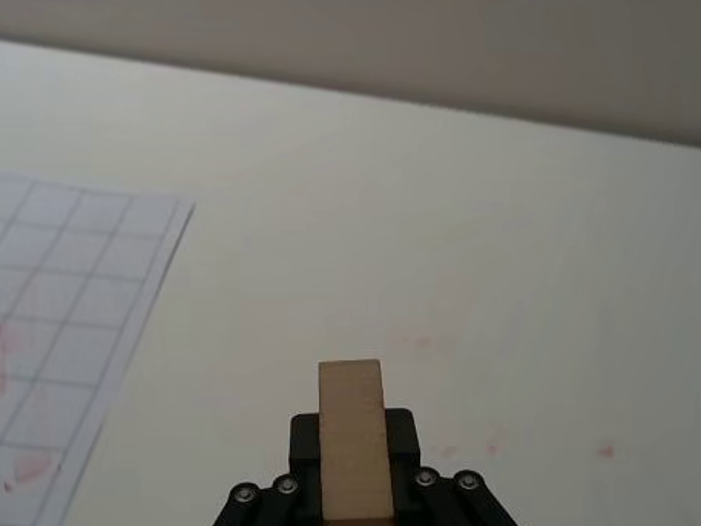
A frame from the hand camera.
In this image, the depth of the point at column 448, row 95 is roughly 0.383 m.
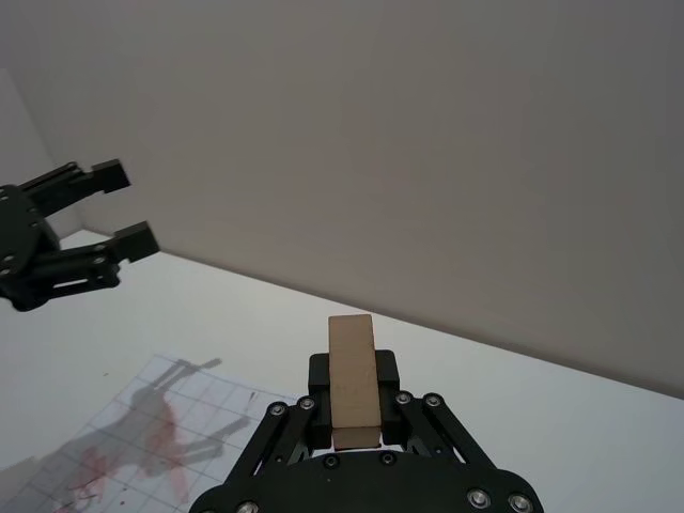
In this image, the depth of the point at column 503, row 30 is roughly 0.279 m.
